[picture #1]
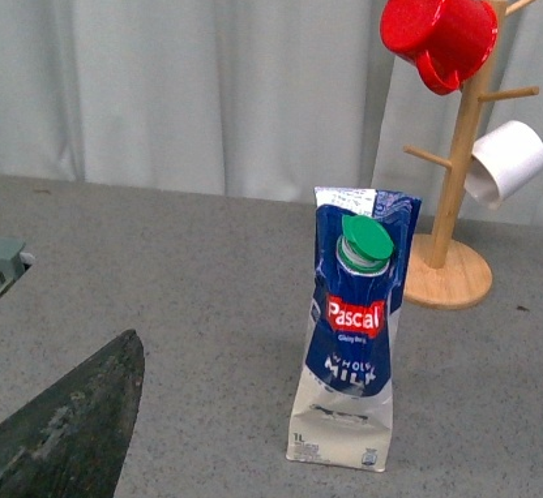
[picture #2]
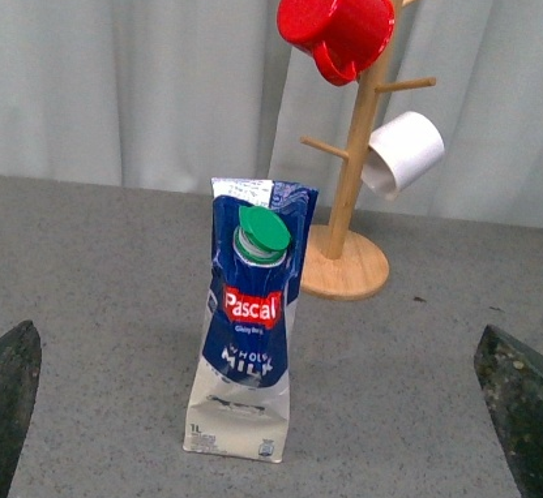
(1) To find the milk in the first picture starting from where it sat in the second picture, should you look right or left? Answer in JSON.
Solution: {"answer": "right"}
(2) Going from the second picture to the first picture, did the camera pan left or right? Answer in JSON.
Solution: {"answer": "left"}
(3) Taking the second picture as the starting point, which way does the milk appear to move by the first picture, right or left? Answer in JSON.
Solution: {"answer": "right"}
